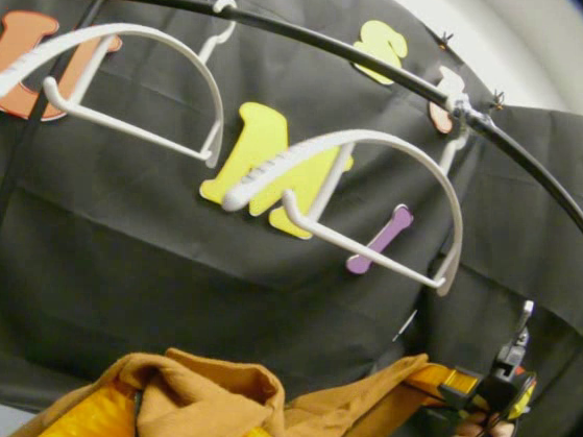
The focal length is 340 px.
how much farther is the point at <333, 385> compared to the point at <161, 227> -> 14.3 in behind.
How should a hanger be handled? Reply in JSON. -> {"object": "white hanger", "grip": "hold the frame gently near the hook", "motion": "lift the hook clear of the rail before pulling away", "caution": "avoid bending the plastic"}
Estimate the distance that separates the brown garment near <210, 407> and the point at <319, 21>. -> Somewhere around 36.8 in.
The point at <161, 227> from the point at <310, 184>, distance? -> Estimated: 14.6 in.
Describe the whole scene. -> Two white plastic hangers hang from a dark curved rail in front of black fabric decorated with colourful cut-out shapes, some like letters. Below them is a brown garment with a yellow-orange part, and a device is visible at the lower right.
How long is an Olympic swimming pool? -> 50 metres
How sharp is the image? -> Slightly soft
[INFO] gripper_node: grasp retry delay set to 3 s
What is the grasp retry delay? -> 3 s
